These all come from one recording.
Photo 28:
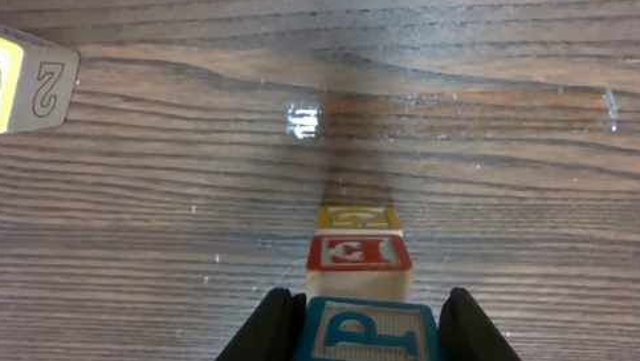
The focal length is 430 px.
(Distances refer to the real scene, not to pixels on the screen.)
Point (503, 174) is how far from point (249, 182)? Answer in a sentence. As the crow flies, point (249, 182) to point (503, 174) is 10.3 cm.
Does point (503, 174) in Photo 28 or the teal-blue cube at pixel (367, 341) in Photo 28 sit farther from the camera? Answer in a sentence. Between point (503, 174) in Photo 28 and the teal-blue cube at pixel (367, 341) in Photo 28, the object deeper in the scene is point (503, 174) in Photo 28.
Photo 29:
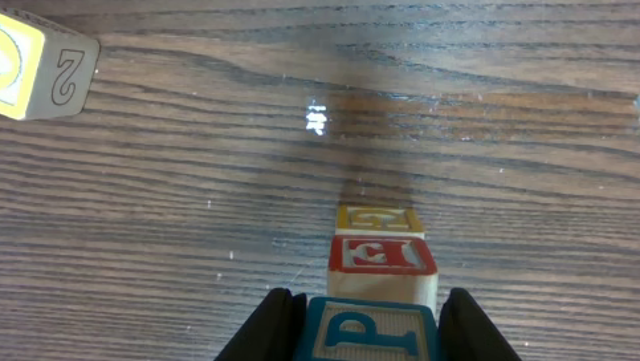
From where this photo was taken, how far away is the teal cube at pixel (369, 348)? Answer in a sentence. Along the camera's viewing axis, the teal cube at pixel (369, 348) is 8.1 cm out.
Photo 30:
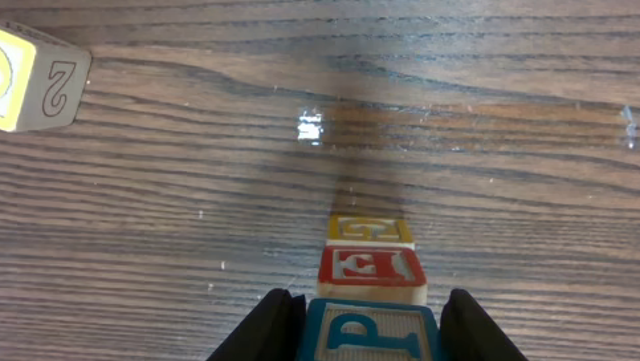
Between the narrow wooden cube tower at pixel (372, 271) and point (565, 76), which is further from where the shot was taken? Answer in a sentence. Between point (565, 76) and the narrow wooden cube tower at pixel (372, 271), the one lying at greater depth is point (565, 76).
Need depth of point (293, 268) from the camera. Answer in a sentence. From the viewpoint of this photo, point (293, 268) is 17.9 cm away.
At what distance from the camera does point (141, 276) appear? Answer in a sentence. Point (141, 276) is at a depth of 18.4 cm.
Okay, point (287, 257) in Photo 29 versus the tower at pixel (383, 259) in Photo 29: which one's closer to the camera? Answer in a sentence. Of the two, point (287, 257) in Photo 29 and the tower at pixel (383, 259) in Photo 29, the one nearest the camera is the tower at pixel (383, 259) in Photo 29.
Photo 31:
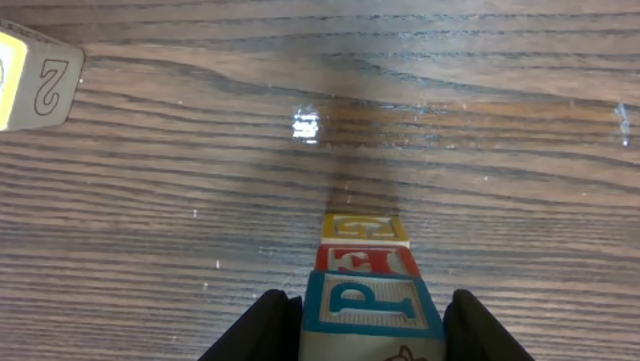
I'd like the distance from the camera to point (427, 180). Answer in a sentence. Point (427, 180) has a depth from the camera of 16.8 cm.
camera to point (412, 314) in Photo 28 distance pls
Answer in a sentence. Point (412, 314) in Photo 28 is at a depth of 9.0 cm.
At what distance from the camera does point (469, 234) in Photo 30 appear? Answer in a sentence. The distance between the lens and point (469, 234) in Photo 30 is 17.1 cm.
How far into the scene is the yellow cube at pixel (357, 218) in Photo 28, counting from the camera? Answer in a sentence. The yellow cube at pixel (357, 218) in Photo 28 appears at a camera distance of 16.2 cm.
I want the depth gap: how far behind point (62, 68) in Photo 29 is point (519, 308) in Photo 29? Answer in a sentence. Along the optical axis, point (519, 308) in Photo 29 is offset behind point (62, 68) in Photo 29 by 2.5 cm.
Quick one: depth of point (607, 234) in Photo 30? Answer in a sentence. Point (607, 234) in Photo 30 sits 16.7 cm from the camera.
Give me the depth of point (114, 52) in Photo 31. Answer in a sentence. The depth of point (114, 52) in Photo 31 is 16.6 cm.
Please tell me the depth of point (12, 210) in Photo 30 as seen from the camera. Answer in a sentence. From where the picture was taken, point (12, 210) in Photo 30 is about 18.2 cm away.
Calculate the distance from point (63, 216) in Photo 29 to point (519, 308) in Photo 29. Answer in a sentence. distance from point (63, 216) in Photo 29 to point (519, 308) in Photo 29 is roughly 19.0 cm
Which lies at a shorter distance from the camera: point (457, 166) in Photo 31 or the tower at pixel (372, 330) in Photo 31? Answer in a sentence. Of the tower at pixel (372, 330) in Photo 31 and point (457, 166) in Photo 31, the one nearer the lens is the tower at pixel (372, 330) in Photo 31.
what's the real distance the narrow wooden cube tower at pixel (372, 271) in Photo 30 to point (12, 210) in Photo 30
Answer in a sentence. Taking depth into account, the narrow wooden cube tower at pixel (372, 271) in Photo 30 and point (12, 210) in Photo 30 are 15.0 cm apart.
